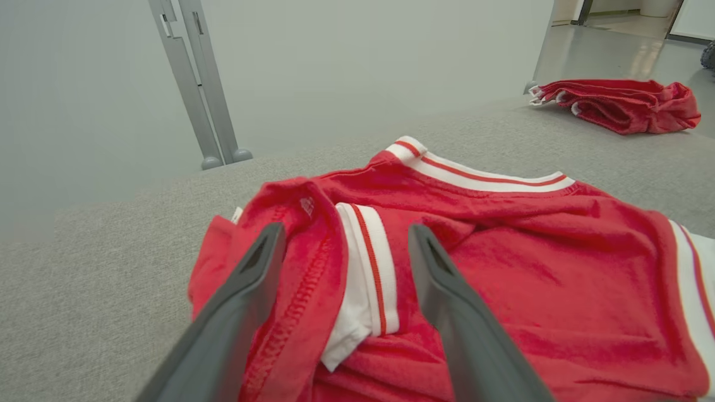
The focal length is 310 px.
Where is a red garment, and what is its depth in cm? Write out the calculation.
Position in the image: (633, 106)
Edges: (615, 79), (615, 131)
Size in the image = 131 - 79 = 52 px
Physical size ≈ 6.2 cm
Distance from the camera = focal length · physical size / size in the image = 310 · 6.2 / 52 = 37.0 cm
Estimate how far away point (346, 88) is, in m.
0.710
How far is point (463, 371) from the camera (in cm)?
6.5
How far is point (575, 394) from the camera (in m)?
0.129
